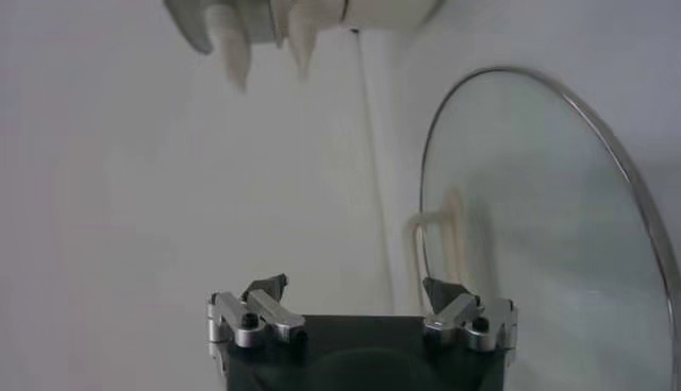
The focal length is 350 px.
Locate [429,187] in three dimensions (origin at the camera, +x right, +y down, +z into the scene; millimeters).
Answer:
(99, -11, 400)

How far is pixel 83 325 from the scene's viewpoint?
0.596 metres

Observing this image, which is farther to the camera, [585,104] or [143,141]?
[143,141]

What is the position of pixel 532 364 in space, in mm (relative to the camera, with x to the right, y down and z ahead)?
(144, 127, 263)

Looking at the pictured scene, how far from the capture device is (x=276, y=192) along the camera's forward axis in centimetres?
62.5

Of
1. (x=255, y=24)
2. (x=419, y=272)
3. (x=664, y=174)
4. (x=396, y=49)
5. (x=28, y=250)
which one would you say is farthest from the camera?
(x=28, y=250)

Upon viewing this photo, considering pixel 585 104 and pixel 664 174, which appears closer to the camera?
pixel 664 174

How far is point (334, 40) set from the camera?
62.6 centimetres

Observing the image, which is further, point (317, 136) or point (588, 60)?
point (317, 136)

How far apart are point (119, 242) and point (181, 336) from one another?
0.195 meters

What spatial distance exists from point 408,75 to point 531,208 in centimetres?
23.4

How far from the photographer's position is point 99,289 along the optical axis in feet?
1.964

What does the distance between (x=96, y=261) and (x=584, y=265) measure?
0.695m

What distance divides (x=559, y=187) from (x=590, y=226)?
29mm

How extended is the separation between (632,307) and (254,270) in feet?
1.781

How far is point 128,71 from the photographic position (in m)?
0.603

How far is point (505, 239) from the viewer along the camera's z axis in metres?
0.270

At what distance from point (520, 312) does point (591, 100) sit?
0.163 metres

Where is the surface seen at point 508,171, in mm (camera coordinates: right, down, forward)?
(121, -18, 254)

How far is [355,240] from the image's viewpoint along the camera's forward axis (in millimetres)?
636

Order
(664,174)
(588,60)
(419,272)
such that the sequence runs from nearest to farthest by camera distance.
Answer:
(664,174), (588,60), (419,272)

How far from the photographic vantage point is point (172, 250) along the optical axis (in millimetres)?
609

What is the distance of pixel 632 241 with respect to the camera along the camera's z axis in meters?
0.170
